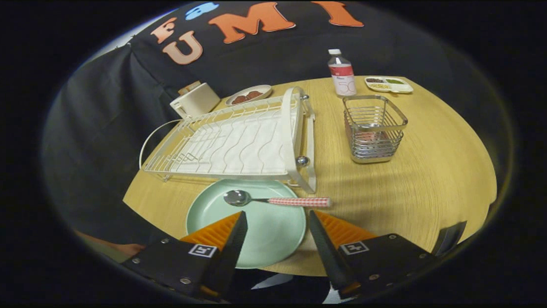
[request] depth from camera for the surface at (385, 217)
A. 17.4 cm B. 34.8 cm C. 69.6 cm D. 139.3 cm
[reply] A.
[request] Using depth, how far is the surface at (223, 69) from the surface at (199, 57)?
A. 28.9 cm B. 15.9 cm
[reply] B.
[request] Identify the one closer to the camera: the surface at (199, 57) or the surface at (215, 190).
A. the surface at (215, 190) B. the surface at (199, 57)
[reply] A.
[request] What's the depth to the surface at (264, 50)?
A. 54.6 cm B. 94.1 cm
[reply] A.
[request] i need the depth for the surface at (386, 200)
A. 11.4 cm B. 6.8 cm C. 31.4 cm D. 18.9 cm
[reply] D.
[request] Please tell me the depth of the surface at (268, 255) as seen from the camera.
A. 9.2 cm B. 4.7 cm C. 18.1 cm
[reply] C.
[request] distance camera the surface at (223, 69)
A. 513.1 cm B. 130.6 cm C. 65.9 cm D. 258.8 cm
[reply] C.
